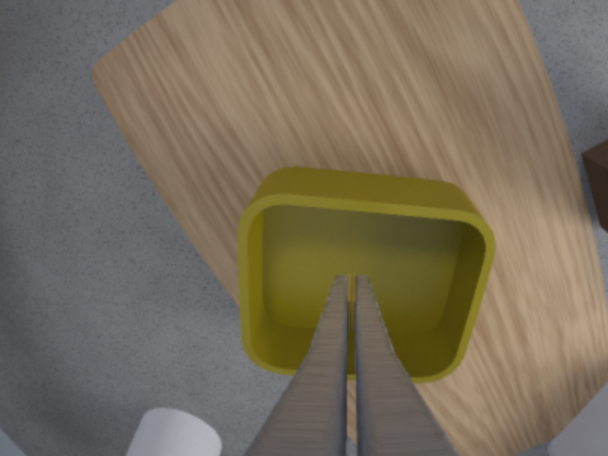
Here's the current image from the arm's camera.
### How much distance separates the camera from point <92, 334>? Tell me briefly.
Point <92, 334> sits about 33.4cm away.

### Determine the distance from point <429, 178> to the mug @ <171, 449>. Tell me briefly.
Approximately 30.4cm.

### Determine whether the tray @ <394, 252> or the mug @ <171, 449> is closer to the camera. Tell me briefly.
I'd say the tray.

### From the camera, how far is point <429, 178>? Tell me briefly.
I'd estimate 24.7cm.

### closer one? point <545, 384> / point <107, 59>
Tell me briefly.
Point <107, 59> is in front.

